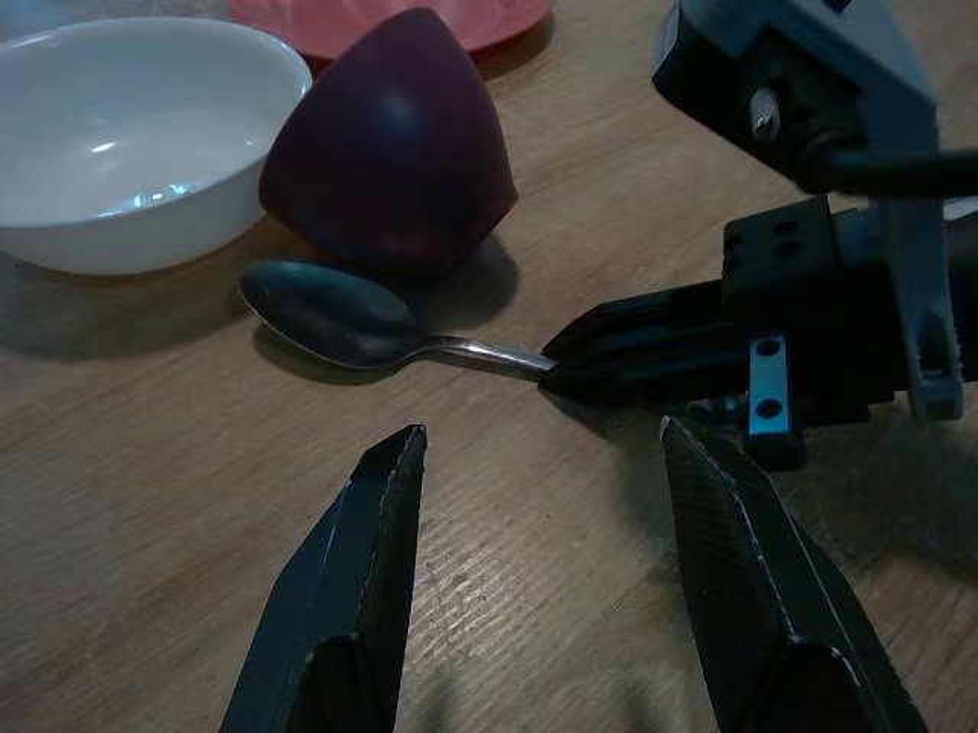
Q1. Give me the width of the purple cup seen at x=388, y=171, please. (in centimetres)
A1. 8.7

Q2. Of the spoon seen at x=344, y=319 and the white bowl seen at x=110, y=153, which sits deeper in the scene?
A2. white bowl

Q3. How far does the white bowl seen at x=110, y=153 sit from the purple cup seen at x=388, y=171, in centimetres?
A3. 16.8

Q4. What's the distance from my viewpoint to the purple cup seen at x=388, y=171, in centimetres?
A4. 21.2

